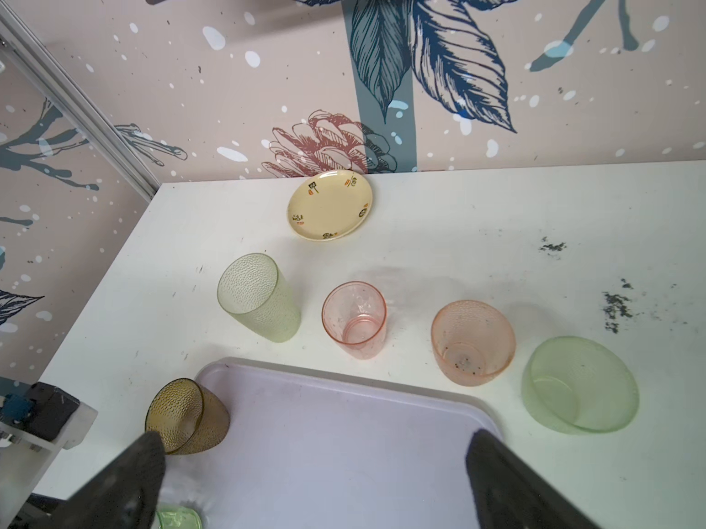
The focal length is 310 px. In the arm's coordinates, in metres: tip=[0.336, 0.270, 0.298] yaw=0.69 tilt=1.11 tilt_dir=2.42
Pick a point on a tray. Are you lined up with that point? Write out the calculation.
Tray: pixel (334, 464)
Going straight down, the gripper lands at: (399, 490)
Gap right in the picture: about -0.068 m
Gap up in the picture: about 0.023 m
Picture right, in the arm's axes = (cos(yaw), sin(yaw)) = (cos(0.69), sin(0.69)) = (0.771, 0.637)
Picture up, in the arm's axes = (-sin(yaw), cos(yaw)) = (-0.637, 0.771)
Move = gap right * picture right + gap up * picture up = -0.068 * (0.771, 0.637) + 0.023 * (-0.637, 0.771) = (-0.067, -0.026) m
New position = tip + move = (0.336, 0.270) + (-0.067, -0.026) = (0.269, 0.244) m
Length of the move = sqrt((-0.067)^2 + (-0.026)^2) = 0.072 m
Lined up (within 0.02 m)? 0.072 >= 0.02, so no
